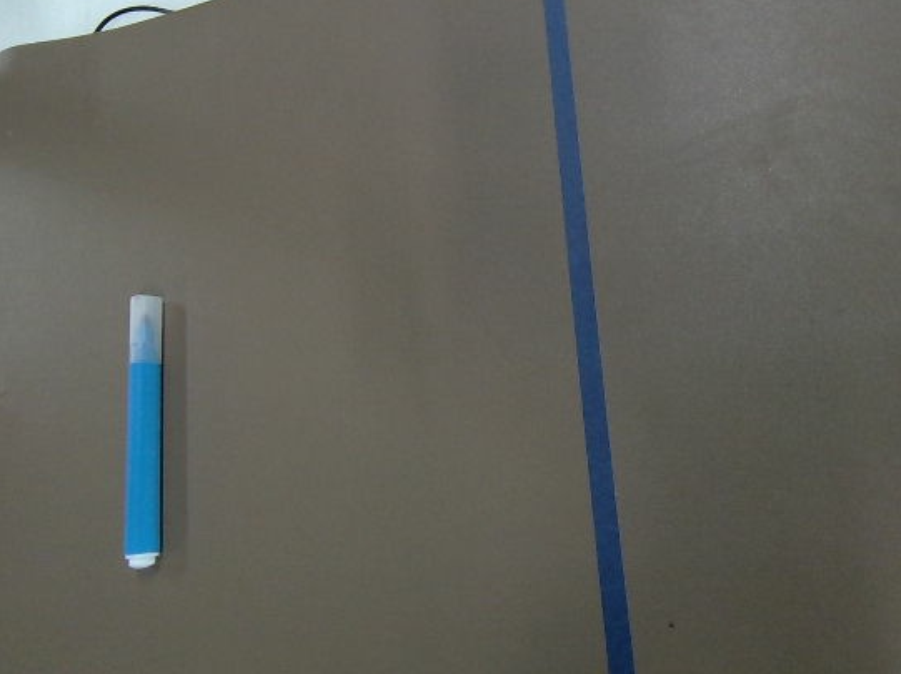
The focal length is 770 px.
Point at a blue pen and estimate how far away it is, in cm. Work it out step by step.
Location: (147, 433)
Opposite edges: (142, 570), (146, 295)
Apparent size = √((146 - 142)² + (570 - 295)²) = 275 px
Physical size ≈ 13.5 cm
Depth = focal length · physical size / apparent size = 770 · 13.5 / 275 = 37.8 cm
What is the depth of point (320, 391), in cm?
36.5
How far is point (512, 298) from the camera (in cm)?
34.6
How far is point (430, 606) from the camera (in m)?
0.33
